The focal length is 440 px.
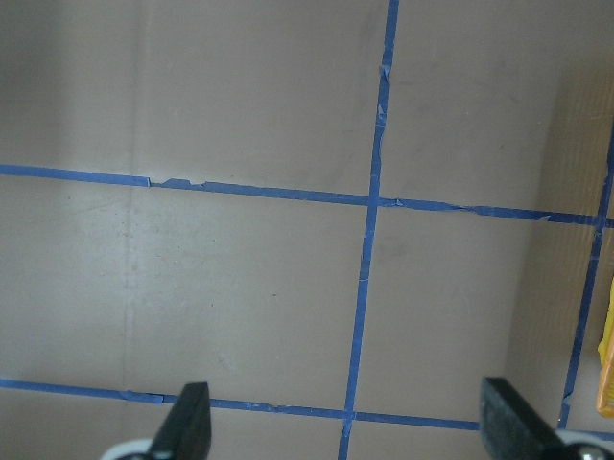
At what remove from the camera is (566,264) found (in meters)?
0.46

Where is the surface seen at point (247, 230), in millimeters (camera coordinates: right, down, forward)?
(-68, 4, 462)

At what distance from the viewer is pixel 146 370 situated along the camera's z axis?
1.591 feet

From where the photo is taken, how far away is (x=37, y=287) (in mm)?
473

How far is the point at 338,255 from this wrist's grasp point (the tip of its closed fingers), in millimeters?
306

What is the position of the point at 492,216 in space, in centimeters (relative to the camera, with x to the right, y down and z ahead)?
(18.5, -1.1, 45.6)

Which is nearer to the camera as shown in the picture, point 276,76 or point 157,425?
point 276,76

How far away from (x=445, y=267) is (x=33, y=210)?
436 mm

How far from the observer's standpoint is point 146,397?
1.604 feet

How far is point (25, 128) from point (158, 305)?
0.23 metres

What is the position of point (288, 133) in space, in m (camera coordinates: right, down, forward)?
(-0.025, -0.094, 0.447)

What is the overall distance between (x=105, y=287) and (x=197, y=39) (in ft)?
0.90

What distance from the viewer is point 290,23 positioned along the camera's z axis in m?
0.43

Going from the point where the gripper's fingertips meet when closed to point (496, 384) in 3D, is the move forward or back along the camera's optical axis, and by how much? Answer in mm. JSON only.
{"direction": "back", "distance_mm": 23}

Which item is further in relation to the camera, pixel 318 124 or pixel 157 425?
pixel 157 425

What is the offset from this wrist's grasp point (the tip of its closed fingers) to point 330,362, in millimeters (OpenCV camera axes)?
(8, 87, 321)

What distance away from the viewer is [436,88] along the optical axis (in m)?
0.44

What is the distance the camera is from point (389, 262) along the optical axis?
46.4 centimetres

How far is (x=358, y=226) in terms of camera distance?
1.507 feet

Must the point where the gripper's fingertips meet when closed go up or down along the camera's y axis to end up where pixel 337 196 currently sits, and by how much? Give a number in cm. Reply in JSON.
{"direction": "up", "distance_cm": 9.1}

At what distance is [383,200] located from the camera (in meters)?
0.46

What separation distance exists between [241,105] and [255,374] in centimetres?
28.5

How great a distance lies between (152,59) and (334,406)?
41.0cm

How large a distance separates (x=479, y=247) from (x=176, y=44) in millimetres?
369

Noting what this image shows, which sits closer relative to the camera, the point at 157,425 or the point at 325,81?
the point at 325,81
